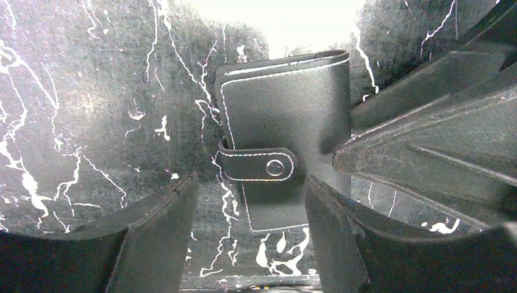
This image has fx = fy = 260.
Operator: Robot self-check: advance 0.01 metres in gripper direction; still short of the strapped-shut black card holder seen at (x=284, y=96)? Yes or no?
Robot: Yes.
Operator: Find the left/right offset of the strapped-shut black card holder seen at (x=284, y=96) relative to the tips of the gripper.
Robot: 1.8 centimetres to the right.
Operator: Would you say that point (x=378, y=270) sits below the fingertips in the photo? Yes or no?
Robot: Yes.
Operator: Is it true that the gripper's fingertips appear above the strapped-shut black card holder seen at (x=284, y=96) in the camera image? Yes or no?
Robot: No.
